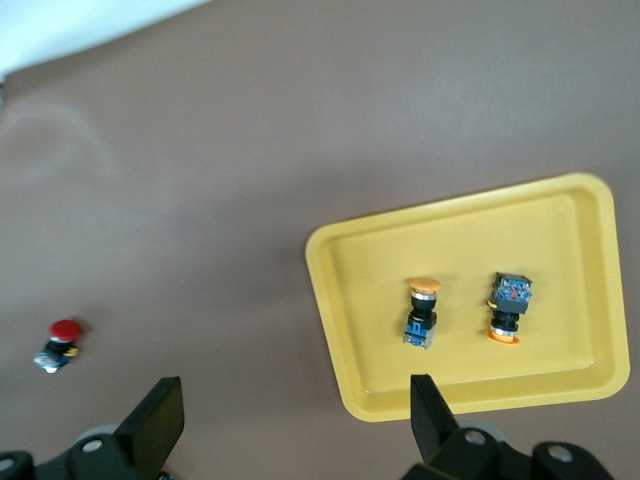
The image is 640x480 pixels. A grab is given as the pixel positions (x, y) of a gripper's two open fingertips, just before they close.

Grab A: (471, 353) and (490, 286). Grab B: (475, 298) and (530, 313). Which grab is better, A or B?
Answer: B

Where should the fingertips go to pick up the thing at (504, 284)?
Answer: [[480, 302], [529, 308]]

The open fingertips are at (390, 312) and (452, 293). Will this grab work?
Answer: Yes

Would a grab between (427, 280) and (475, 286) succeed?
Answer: No

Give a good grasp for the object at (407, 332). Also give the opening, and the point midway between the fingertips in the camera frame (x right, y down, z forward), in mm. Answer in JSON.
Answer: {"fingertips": [[399, 307], [445, 315]], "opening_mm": 56, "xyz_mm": [123, 86, 476]}

